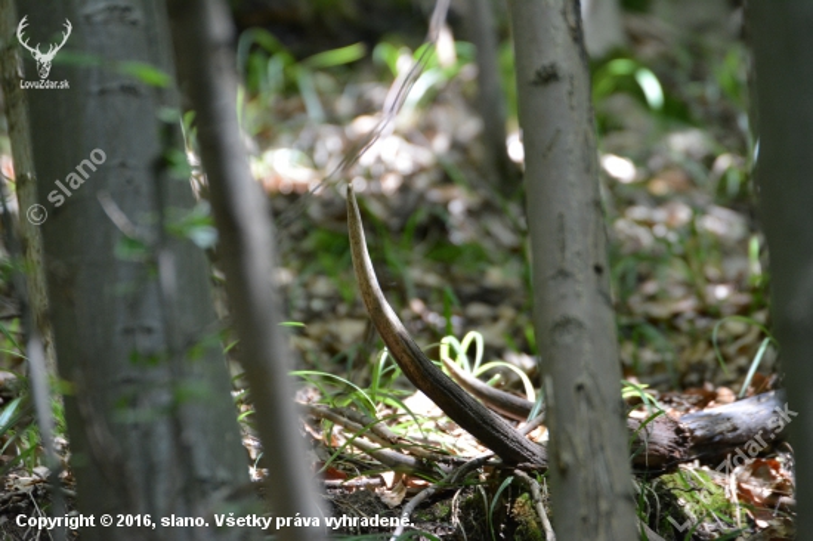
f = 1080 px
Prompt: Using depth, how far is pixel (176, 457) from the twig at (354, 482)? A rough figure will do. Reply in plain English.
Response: Around 37 centimeters, point to point.

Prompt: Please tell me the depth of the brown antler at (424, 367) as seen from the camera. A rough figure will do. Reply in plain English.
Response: Maybe 120 centimeters.

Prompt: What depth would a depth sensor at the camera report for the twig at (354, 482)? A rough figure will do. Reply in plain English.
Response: It's 129 centimeters away.

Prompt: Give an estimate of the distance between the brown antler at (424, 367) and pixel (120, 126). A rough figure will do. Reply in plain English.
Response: Just about 43 centimeters.

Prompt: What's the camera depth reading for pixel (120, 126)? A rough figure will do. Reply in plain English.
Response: About 98 centimeters.

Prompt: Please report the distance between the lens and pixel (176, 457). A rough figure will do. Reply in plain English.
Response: Estimated at 95 centimeters.

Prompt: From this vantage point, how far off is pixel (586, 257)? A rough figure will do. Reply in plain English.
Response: Around 97 centimeters.

